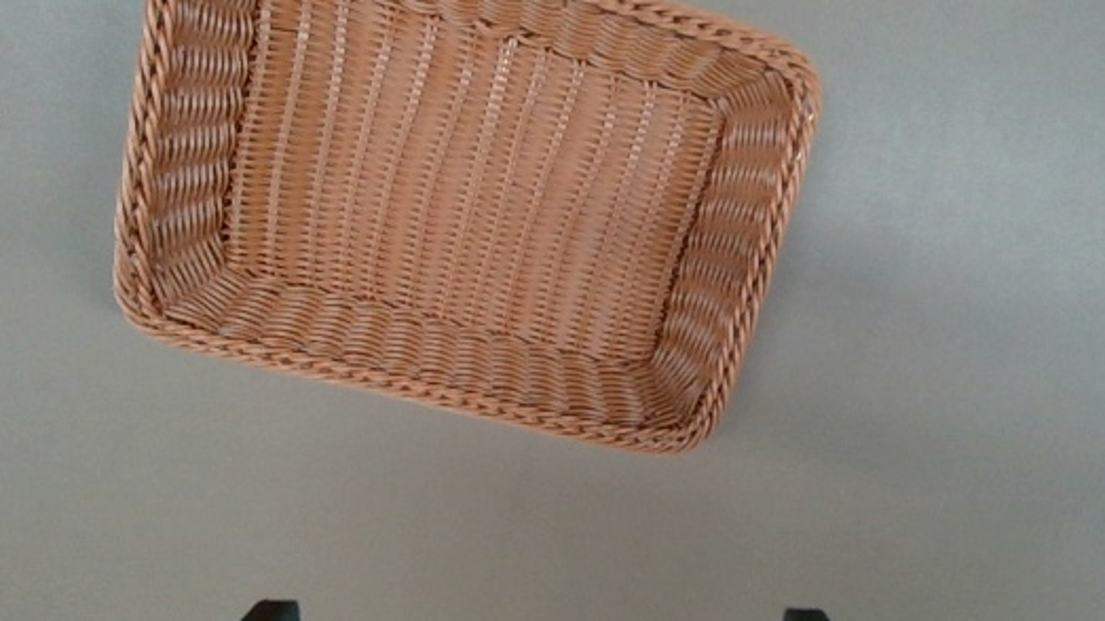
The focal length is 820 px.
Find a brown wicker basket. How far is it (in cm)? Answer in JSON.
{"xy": [444, 165], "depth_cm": 48.5}
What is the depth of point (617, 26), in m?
0.440
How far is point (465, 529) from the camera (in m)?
0.560
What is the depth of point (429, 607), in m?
0.574
